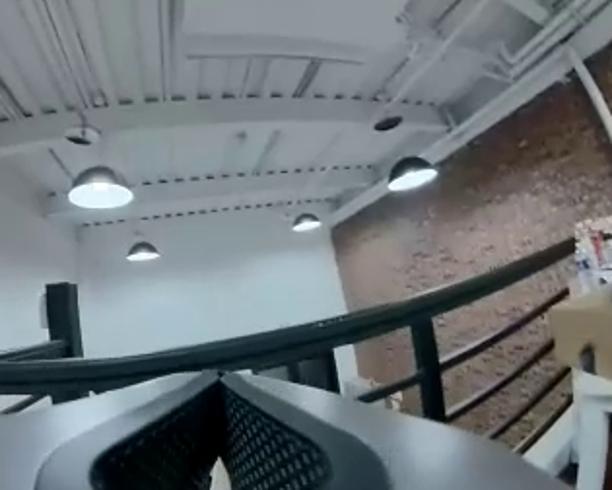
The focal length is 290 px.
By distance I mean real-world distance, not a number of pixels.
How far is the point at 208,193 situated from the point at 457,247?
380.6 centimetres

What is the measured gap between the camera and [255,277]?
20.018ft

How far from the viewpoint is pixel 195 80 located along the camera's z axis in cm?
230.7

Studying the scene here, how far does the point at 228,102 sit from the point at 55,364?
2766 millimetres

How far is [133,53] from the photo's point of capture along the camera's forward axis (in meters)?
1.764

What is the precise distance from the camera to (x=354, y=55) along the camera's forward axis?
6.953ft

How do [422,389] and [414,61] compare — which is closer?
[422,389]

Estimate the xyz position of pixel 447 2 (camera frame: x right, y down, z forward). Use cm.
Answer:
(137.0, -204.3, 211.8)

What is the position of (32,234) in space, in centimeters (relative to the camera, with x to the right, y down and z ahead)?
(-355.4, -10.0, 278.9)

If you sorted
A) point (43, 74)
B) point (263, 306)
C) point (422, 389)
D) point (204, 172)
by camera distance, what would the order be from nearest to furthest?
point (422, 389), point (43, 74), point (204, 172), point (263, 306)

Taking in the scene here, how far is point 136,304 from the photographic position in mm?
4933

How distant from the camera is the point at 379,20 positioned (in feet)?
5.932

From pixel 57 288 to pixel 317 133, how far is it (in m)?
3.577

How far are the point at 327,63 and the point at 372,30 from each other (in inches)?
31.65

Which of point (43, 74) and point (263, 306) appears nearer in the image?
point (43, 74)

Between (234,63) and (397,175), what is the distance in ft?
6.346

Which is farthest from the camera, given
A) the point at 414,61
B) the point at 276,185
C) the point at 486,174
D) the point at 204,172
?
the point at 276,185

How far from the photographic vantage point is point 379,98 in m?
3.410

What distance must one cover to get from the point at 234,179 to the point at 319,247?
2.984 metres

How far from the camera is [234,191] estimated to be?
456.4 centimetres

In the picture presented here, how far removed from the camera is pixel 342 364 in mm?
6795

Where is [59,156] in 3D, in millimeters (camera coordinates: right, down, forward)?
(-2875, -1062, 2591)

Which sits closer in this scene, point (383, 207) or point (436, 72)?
point (436, 72)
